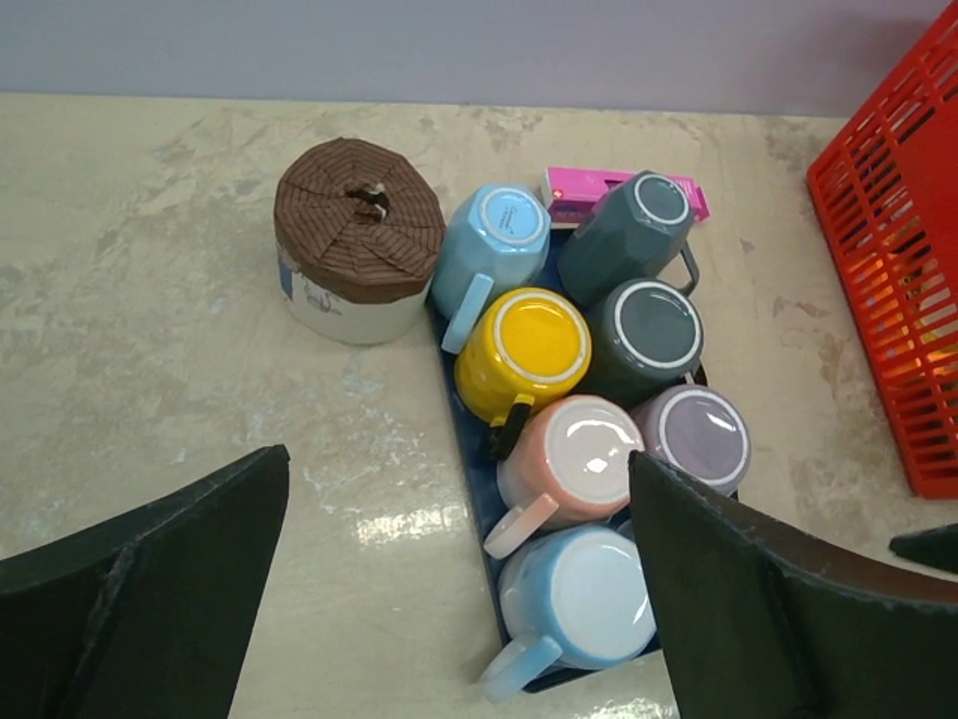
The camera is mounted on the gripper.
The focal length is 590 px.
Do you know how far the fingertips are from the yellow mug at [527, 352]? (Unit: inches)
Approximately 10.3 in.
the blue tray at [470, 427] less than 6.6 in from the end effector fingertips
No.
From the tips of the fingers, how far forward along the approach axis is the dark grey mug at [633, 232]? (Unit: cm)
Approximately 29.0 cm.
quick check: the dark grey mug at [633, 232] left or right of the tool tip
Right.
